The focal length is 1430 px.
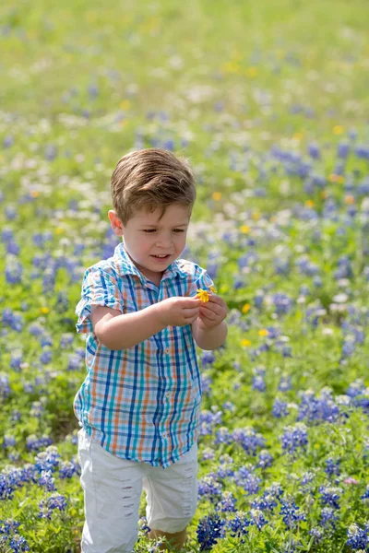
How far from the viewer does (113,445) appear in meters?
5.39

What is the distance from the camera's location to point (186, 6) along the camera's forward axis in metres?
30.7

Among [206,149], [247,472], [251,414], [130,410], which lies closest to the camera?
[130,410]

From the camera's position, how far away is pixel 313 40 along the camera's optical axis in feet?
88.7

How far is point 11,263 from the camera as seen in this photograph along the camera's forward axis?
36.6 feet

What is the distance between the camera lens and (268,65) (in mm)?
23899

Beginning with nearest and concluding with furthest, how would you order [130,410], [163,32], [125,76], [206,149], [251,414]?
[130,410] < [251,414] < [206,149] < [125,76] < [163,32]

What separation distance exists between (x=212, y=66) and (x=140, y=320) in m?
19.4

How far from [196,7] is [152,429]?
1018 inches

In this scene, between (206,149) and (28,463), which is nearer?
(28,463)

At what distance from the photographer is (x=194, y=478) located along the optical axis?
230 inches

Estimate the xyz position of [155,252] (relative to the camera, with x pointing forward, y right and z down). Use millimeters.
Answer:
(5415, -110, -93)

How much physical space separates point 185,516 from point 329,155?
1070cm

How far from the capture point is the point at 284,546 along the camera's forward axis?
19.2 ft

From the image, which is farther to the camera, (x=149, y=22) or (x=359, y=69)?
(x=149, y=22)

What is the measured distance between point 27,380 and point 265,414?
1.46 m

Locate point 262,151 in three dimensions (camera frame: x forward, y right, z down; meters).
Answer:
(16.91, 0.92, -1.48)

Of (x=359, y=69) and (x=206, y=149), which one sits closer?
(x=206, y=149)

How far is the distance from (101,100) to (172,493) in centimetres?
1521

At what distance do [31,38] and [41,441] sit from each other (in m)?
19.9

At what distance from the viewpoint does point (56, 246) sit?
12408 mm

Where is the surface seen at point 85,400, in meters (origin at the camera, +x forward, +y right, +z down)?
(5.61, -0.39, 0.49)

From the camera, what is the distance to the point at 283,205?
47.3 feet
